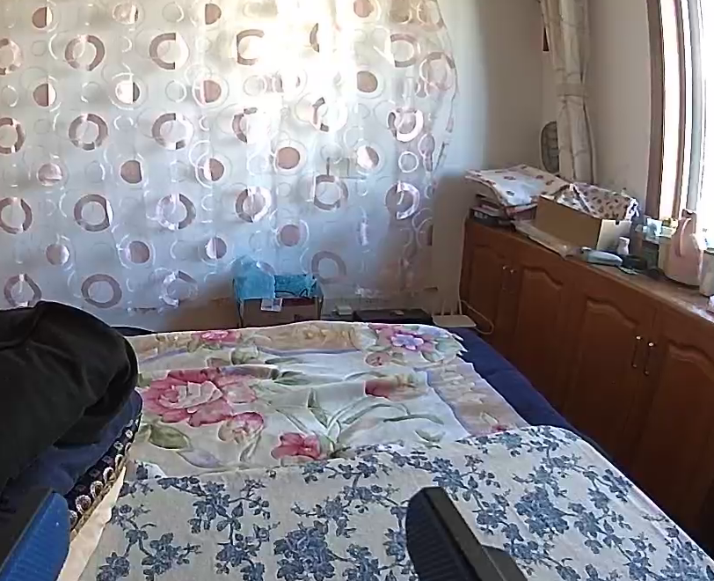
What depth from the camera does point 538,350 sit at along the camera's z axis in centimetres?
177.2

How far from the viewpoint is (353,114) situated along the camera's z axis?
189.5 centimetres

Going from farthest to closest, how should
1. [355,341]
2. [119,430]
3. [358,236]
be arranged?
[358,236] > [355,341] > [119,430]

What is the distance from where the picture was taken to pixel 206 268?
186.2 centimetres

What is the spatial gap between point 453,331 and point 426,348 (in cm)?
17.6

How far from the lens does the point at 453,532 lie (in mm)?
94

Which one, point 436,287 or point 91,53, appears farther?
point 436,287

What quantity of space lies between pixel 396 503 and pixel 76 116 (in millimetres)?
1694

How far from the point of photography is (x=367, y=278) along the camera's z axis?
204.9 cm

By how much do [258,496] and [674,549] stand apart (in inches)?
13.85

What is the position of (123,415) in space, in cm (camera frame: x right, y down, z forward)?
(-14.8, 7.9, 31.7)

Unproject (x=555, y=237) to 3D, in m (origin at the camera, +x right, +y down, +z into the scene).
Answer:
(0.670, -0.189, 1.735)

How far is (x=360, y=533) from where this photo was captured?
36.3 centimetres

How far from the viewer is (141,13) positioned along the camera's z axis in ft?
5.158

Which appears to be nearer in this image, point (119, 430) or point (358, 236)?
point (119, 430)

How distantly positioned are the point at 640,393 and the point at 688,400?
6.84 inches

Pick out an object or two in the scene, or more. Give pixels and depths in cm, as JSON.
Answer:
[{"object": "circle-patterned curtain", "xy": [163, 138], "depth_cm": 170.5}, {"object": "pink-flowered blanket", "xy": [303, 402], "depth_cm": 103.6}]

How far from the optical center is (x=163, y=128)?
169.7 cm
